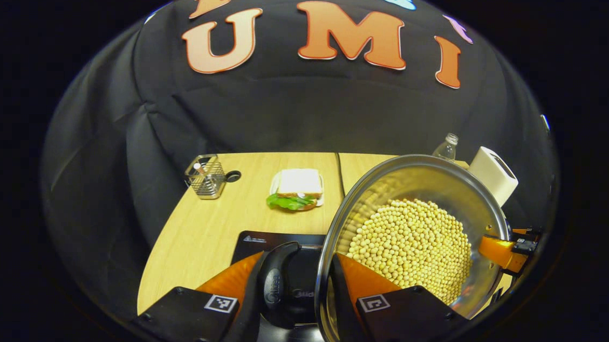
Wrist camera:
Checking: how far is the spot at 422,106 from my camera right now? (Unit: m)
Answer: 0.48 m
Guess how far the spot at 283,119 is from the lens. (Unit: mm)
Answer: 564 mm
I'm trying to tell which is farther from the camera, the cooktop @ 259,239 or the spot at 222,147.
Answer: the spot at 222,147
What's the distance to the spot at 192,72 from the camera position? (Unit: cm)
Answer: 42 cm
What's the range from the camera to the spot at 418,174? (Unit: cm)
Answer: 19 cm
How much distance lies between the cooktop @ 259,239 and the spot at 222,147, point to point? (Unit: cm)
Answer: 53 cm
